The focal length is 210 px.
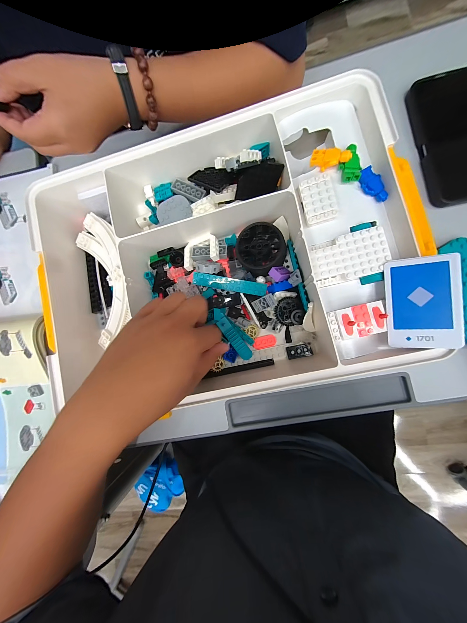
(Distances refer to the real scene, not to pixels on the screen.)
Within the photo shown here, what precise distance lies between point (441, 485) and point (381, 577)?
3.303 ft

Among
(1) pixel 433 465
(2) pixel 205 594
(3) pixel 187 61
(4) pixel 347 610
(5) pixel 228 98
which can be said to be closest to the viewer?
(4) pixel 347 610

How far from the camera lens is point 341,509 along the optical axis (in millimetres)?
231

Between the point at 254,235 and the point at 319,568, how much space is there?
32.1cm

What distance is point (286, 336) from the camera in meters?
0.276

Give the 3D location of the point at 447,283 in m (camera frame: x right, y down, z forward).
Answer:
(0.196, -0.025, 0.191)

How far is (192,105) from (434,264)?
1.002ft

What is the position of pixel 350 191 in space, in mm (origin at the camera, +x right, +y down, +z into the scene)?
(128, -130, 229)

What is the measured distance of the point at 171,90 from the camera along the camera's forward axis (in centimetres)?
22.7

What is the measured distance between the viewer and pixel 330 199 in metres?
0.221

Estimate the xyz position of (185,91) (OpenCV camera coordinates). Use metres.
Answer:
(-0.051, -0.239, 0.231)

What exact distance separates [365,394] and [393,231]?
0.212 metres

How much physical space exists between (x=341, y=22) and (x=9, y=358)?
5.369 ft

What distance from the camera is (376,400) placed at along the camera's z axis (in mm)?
285

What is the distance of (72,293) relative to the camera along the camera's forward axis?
0.274 meters

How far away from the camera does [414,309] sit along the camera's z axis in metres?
0.203

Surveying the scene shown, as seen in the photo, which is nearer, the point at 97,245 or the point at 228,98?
the point at 228,98

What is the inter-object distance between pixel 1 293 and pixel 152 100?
1.219ft

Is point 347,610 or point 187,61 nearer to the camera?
point 347,610

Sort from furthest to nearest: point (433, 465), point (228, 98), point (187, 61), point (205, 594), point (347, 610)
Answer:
1. point (433, 465)
2. point (228, 98)
3. point (187, 61)
4. point (205, 594)
5. point (347, 610)

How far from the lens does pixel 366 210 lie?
23.0 centimetres

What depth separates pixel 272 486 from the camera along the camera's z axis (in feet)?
0.871

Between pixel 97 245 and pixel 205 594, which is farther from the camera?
pixel 97 245
